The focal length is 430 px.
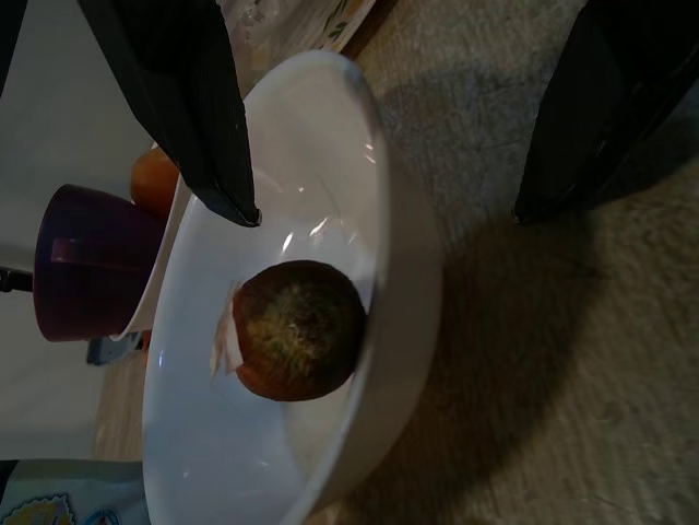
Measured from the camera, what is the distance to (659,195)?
0.301ft

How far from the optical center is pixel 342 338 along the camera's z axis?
0.259 feet

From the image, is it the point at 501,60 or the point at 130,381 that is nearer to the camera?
the point at 501,60

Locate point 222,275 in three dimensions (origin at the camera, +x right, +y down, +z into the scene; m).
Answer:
(-0.058, 0.003, 0.200)

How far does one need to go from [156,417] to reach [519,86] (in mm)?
176

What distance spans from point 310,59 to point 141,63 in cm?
6.9

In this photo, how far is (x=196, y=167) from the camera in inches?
3.32

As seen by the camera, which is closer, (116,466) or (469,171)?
(469,171)

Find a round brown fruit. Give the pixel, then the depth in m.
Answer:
[296,330], 0.077 m

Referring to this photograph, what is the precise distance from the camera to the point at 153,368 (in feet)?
0.607

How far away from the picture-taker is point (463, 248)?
128 millimetres

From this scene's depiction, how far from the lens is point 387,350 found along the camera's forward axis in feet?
0.278

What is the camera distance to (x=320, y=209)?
175mm

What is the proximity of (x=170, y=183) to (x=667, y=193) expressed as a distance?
9.73 inches

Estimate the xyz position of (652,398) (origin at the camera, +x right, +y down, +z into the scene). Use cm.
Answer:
(5.9, 2.5, 8.4)

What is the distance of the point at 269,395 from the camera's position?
8.2cm

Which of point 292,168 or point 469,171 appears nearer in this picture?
point 469,171

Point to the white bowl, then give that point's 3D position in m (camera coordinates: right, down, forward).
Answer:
(257, 448), at (-0.034, 0.066, 0.160)

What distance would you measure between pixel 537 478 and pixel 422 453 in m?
0.034
